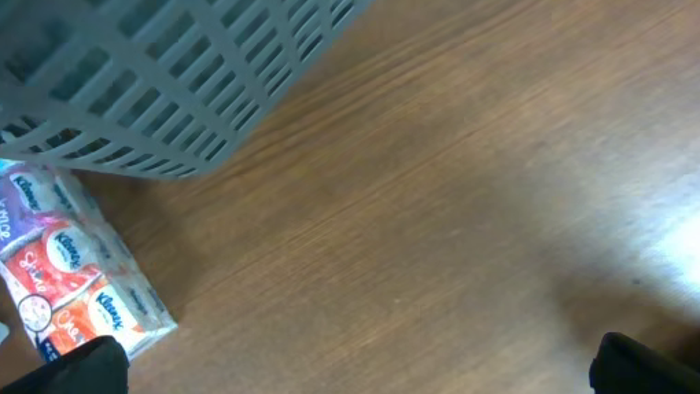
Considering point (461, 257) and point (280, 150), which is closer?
point (461, 257)

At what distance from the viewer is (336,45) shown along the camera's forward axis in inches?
15.75

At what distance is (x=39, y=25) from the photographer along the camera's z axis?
148 millimetres

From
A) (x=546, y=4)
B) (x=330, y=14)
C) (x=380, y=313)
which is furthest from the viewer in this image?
(x=546, y=4)

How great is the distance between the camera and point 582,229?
355 millimetres

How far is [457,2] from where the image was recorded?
0.396 metres

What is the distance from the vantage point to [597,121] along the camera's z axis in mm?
367

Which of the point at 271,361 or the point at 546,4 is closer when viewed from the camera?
the point at 271,361

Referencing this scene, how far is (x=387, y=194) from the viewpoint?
1.232 feet

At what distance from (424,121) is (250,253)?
0.185 metres

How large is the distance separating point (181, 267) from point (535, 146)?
1.038 feet

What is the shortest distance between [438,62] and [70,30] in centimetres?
29.4

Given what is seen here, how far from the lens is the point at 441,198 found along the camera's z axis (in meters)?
0.370

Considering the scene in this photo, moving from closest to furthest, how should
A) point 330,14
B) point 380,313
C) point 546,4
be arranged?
point 330,14
point 380,313
point 546,4

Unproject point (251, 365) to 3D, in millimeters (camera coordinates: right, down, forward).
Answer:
(-79, 137, 365)

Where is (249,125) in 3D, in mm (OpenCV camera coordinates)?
(-79, -56, 357)

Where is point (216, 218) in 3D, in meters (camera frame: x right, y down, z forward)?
(-0.113, 0.019, 0.387)

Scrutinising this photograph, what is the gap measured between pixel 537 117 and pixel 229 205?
0.273m

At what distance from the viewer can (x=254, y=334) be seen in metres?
0.369

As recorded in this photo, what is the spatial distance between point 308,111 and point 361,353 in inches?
8.22

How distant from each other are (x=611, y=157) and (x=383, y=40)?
0.722 ft

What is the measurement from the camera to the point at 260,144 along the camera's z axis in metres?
0.393
